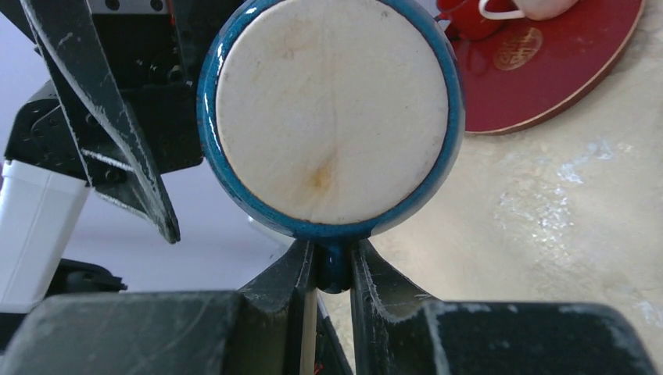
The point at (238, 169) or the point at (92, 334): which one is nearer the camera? The point at (92, 334)
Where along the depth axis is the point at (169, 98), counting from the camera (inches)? 7.4 inches
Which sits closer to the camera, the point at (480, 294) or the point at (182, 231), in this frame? The point at (480, 294)
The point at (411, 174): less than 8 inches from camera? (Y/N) Y
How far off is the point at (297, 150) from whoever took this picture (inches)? 3.8 inches
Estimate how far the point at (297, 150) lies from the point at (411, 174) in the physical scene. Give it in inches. 1.3 inches
